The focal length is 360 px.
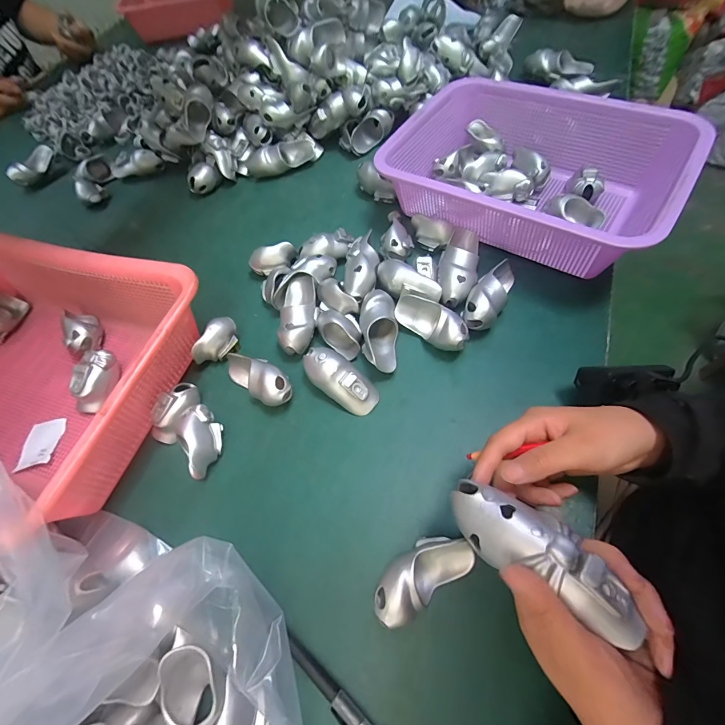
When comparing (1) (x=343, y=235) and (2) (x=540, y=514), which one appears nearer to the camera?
(2) (x=540, y=514)

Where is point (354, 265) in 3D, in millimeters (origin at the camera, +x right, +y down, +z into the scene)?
(-8, -104, 387)

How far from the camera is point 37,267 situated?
15.43 inches

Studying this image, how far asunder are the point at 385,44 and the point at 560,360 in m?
0.544

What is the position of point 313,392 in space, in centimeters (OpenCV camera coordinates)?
(-4.8, 3.0, 36.2)

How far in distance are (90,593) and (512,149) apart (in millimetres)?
643

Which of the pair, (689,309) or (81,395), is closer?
(81,395)

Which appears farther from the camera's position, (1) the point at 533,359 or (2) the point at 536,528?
(1) the point at 533,359

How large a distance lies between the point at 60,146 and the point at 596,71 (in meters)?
0.904

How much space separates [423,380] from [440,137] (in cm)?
34.8

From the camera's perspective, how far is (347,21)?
0.493 m

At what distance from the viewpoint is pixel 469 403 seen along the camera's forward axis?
0.337 m

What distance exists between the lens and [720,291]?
3.971ft

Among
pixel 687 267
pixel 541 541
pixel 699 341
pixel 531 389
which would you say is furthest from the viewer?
pixel 687 267

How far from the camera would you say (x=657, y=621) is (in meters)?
0.172

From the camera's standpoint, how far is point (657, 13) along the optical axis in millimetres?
1483

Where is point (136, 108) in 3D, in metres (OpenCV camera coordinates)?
(-0.420, -0.472, 0.666)

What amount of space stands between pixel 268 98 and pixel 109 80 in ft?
1.292

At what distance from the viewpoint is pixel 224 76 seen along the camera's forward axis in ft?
1.754

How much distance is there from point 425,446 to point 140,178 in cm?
60.6

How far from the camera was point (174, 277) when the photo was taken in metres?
0.342

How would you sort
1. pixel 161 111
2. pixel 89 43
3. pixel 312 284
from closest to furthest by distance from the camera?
pixel 312 284 < pixel 161 111 < pixel 89 43

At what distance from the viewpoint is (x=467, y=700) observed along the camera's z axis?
23.6 cm
